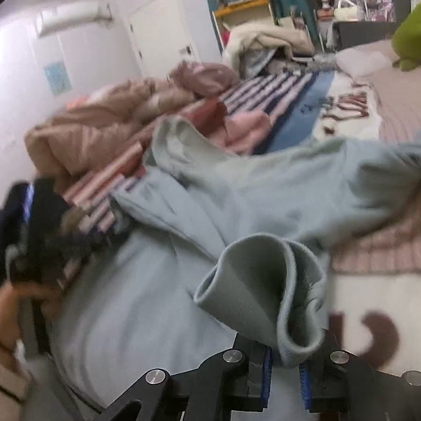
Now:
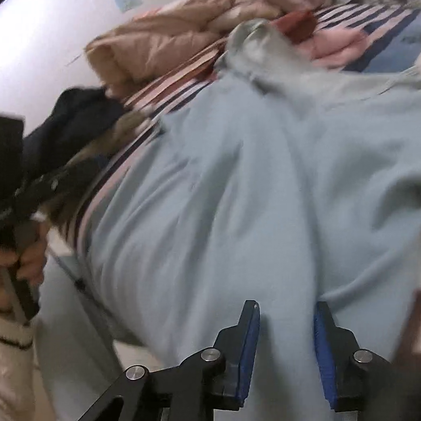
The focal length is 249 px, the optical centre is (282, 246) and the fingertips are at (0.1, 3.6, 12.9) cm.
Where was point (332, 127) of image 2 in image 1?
[247, 208]
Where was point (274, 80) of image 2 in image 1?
[195, 173]
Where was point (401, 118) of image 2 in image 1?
[301, 187]
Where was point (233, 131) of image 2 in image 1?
[167, 225]
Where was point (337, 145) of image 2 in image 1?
[252, 222]
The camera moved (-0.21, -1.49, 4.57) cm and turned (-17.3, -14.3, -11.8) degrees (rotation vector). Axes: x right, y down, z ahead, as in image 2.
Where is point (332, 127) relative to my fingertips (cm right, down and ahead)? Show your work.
Match in image 1: (247, 208)
Lens distortion: too large to triangulate
Depth by eye ≈ 17.4 cm
Right of the camera ≈ 3.9 cm
Down from the camera ≈ -9.2 cm
From the fingertips = (right, down, depth) - fingertips = (3.9, -9.2, 17.4) - (0.1, 3.6, 12.9) = (3.8, -12.8, 4.5) cm
Between the fingers? no
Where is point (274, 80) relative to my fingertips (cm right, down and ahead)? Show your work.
Match in image 1: (195, 173)
Lens distortion: too large to triangulate
Depth by eye ≈ 23.5 cm
Right of the camera ≈ -0.9 cm
Down from the camera ≈ -18.7 cm
From the fingertips = (right, down, depth) - fingertips = (-0.9, -18.7, 23.5) - (0.1, 3.6, 12.9) = (-1.0, -22.3, 10.6) cm
Between the fingers? no
